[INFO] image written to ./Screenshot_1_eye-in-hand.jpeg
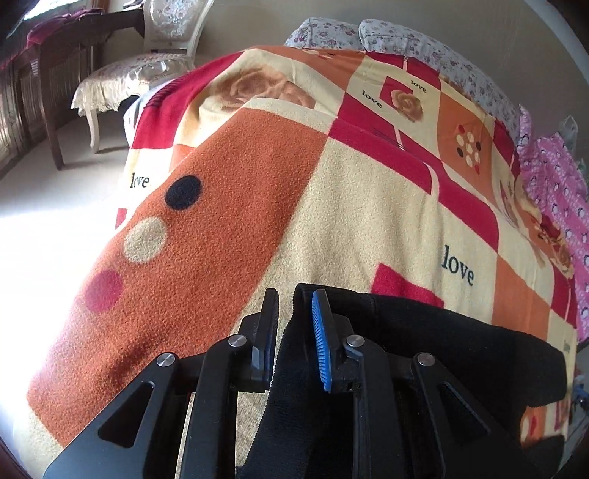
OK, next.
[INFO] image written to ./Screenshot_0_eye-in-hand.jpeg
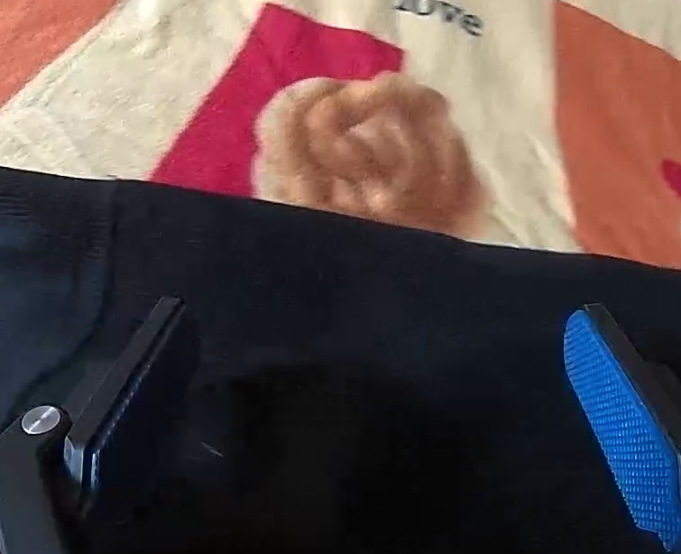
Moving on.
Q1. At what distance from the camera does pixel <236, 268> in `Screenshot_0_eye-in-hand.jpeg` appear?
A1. Its depth is about 16 cm.

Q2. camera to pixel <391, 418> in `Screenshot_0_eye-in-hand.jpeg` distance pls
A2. That's 15 cm.

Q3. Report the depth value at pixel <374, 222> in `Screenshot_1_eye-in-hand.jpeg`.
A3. Pixel <374, 222> in `Screenshot_1_eye-in-hand.jpeg` sits about 20 cm away.

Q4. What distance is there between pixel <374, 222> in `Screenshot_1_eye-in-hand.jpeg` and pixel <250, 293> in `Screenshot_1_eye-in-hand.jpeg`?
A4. Around 12 cm, point to point.

